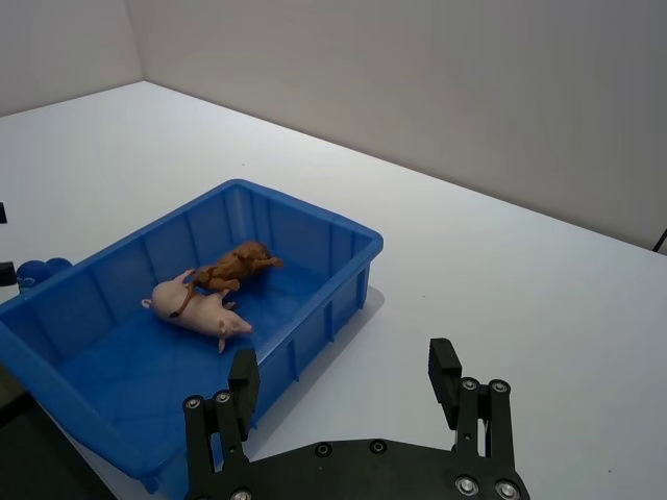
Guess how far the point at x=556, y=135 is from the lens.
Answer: About 46.1 cm.
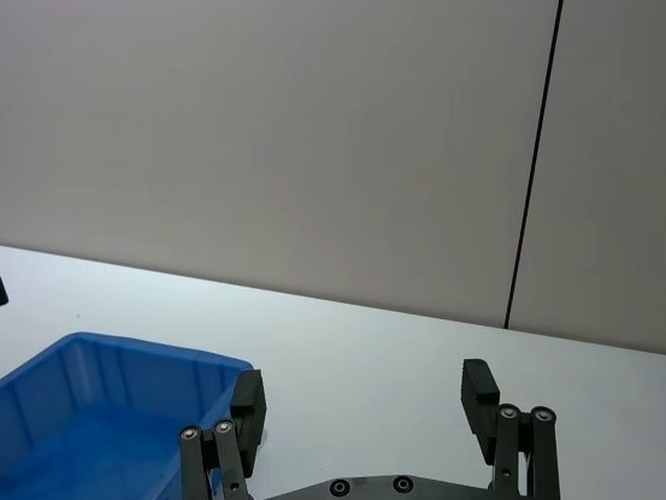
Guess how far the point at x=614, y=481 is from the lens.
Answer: About 36.0 cm.
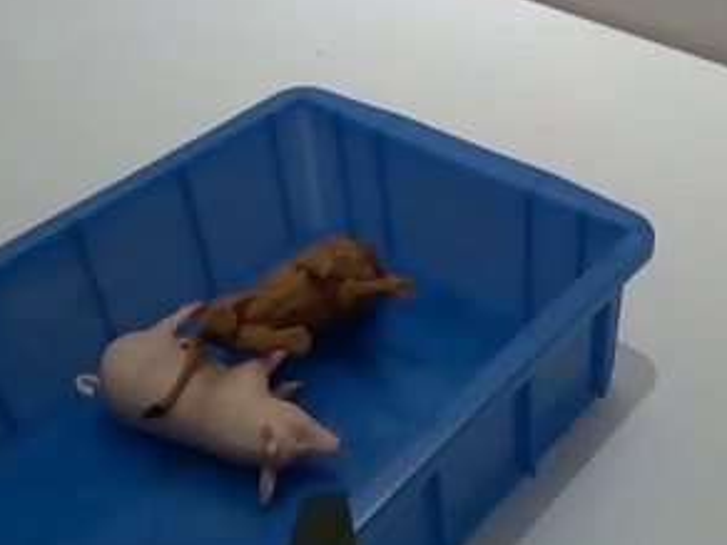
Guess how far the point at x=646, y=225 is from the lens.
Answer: About 33.3 cm.
